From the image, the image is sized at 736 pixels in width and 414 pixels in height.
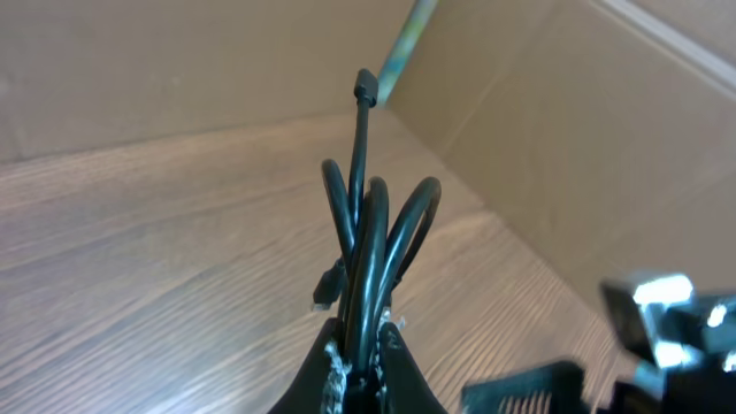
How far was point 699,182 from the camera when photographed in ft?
1.924

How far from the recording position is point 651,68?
1.932 feet

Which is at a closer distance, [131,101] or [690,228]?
[131,101]

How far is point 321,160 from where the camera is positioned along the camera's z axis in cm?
74.5

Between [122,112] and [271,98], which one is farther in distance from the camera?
[271,98]

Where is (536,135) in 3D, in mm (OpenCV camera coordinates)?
(335, -146, 747)

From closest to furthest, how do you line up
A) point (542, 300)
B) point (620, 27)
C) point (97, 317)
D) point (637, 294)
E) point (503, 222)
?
point (637, 294) → point (97, 317) → point (620, 27) → point (542, 300) → point (503, 222)

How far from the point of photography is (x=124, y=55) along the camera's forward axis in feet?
1.601

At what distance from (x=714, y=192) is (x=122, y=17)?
87.8 centimetres

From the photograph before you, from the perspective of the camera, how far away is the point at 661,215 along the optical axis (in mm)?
636

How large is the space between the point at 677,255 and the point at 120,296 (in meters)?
0.850

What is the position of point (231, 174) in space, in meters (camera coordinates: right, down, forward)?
(-0.233, -0.057, 0.629)

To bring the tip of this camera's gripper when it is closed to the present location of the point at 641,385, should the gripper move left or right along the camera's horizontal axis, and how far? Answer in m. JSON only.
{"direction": "right", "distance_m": 0.158}

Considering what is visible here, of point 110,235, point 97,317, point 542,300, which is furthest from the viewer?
point 542,300

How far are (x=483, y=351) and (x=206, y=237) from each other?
45.8 centimetres

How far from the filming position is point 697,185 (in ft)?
1.936

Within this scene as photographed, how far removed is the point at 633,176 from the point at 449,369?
46.5cm

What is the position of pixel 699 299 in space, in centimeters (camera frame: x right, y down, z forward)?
(15.1, 4.2, 16.9)

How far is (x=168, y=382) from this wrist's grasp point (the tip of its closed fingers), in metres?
0.403

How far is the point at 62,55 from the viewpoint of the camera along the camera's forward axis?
1.453ft

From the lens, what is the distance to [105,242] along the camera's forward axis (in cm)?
46.9

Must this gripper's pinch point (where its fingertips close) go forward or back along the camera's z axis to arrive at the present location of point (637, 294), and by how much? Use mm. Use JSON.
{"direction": "forward", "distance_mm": 84}

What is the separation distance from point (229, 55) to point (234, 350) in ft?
1.452

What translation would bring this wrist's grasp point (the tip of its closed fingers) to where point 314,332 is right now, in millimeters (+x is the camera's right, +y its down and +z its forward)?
(-73, 134, 406)

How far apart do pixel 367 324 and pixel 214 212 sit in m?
0.534

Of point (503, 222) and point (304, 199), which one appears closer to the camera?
point (304, 199)

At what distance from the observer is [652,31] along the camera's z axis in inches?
22.65
